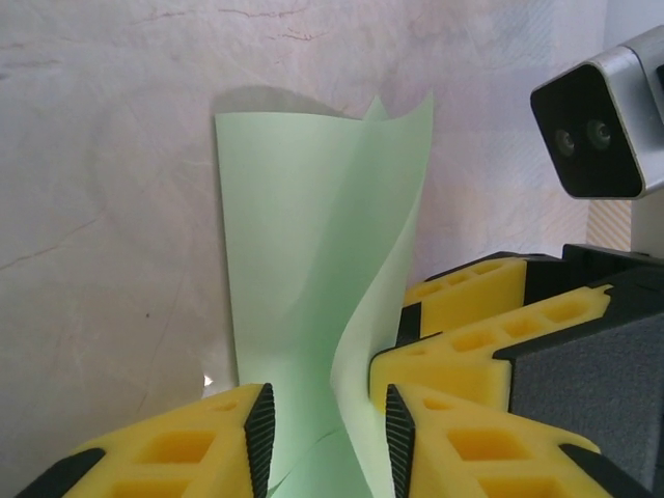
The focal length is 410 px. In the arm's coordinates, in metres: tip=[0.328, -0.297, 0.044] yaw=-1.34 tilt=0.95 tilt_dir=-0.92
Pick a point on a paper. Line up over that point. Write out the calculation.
Paper: pixel (301, 228)
Going straight down, the gripper lands at: (258, 377)
Error right in the image ≈ 0.014 m
Error up in the image ≈ 0.039 m
Image right, in the arm's axes = (cos(yaw), sin(yaw)) = (cos(-1.34), sin(-1.34)) = (0.229, -0.973)
Image up, in the arm's axes = (-sin(yaw), cos(yaw)) = (0.973, 0.229)
Move = error right * image right + error up * image up = 0.014 * (0.229, -0.973) + 0.039 * (0.973, 0.229) = (0.041, -0.005) m
Target = tip + move = (0.328, -0.297) + (0.041, -0.005) = (0.369, -0.302) m
Length of the move = sqrt(0.041^2 + (-0.005)^2) = 0.041 m
Lined up to begin with (within 0.02 m)? 0.041 >= 0.02, so no
